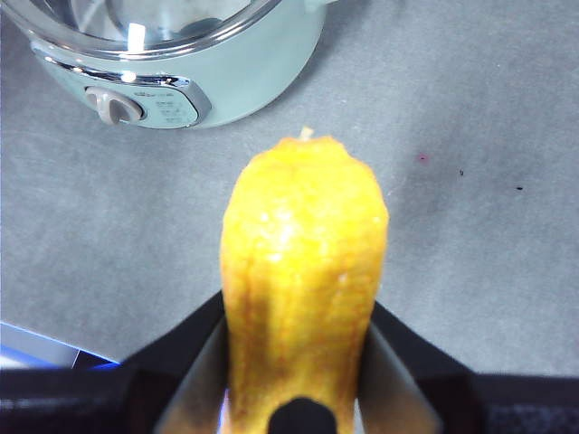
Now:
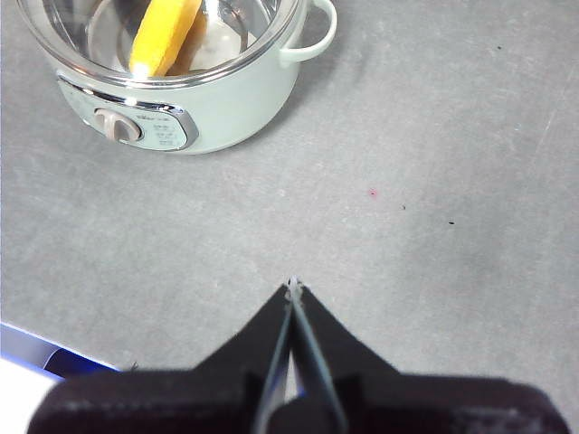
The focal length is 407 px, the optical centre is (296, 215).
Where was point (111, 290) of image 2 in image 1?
[134, 289]
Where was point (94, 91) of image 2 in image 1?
[83, 69]
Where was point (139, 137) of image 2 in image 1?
[142, 117]
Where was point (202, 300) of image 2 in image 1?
hidden
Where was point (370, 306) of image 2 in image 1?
[424, 292]
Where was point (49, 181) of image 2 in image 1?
[51, 169]
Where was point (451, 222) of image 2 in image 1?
[519, 188]
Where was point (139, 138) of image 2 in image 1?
[142, 118]
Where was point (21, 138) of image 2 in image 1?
[14, 122]
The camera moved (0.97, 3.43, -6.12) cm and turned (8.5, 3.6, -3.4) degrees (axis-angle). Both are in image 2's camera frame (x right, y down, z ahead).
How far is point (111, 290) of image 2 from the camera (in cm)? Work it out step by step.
In image 1: (134, 289)
Lens distortion: small
With the camera's turn undone = (134, 289) rotated by (-8.5, -3.6, 3.4) degrees = (90, 345)
Parallax in y = 345 - 290 = 55 px
Pixels from centre = 345 - 215 = 130 px
Depth = (focal length * move down - pixels from centre * move ahead) / parallax = (407 * 3.43 - 130 * (-6.12)) / 55 = (1396.01 - (-795.6)) / 55 = 2191.61 / 55 = 39.8 cm
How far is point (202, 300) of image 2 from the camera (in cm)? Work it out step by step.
In image 1: hidden, so can't triangulate
Depth by eye ~ 40.3 cm
